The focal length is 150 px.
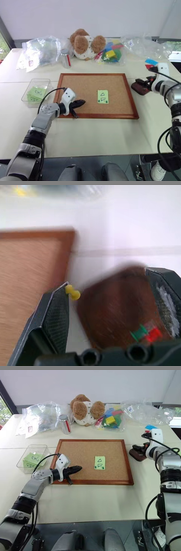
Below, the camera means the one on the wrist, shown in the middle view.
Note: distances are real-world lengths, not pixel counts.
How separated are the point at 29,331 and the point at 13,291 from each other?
108mm

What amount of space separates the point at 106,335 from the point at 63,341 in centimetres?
6.3

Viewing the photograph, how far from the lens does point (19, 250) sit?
0.18 meters

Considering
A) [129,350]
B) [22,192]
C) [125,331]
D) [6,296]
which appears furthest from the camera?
[22,192]

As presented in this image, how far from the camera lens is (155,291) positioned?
84 mm

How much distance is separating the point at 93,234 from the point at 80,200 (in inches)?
3.09

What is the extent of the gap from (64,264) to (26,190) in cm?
18.7

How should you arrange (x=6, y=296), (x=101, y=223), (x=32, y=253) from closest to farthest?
(x=6, y=296), (x=32, y=253), (x=101, y=223)

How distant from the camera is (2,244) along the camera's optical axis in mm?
191

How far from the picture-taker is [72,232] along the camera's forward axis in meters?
0.20

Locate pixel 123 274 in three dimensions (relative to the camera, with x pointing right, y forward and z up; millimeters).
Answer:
(35, 158, 1)

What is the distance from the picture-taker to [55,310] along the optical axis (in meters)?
0.07

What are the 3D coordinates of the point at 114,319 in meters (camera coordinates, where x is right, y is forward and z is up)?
(0.022, 0.135, -0.040)

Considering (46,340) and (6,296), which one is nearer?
(46,340)

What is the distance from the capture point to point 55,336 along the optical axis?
69mm

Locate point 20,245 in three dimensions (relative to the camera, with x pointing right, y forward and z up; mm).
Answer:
(-89, 187, 39)

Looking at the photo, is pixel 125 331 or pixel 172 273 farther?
pixel 125 331

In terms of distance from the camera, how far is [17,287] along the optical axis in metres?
0.15

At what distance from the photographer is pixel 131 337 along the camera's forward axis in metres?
0.13

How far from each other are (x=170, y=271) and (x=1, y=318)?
0.15 m

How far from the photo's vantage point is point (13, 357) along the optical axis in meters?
0.06

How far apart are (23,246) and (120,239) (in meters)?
0.12
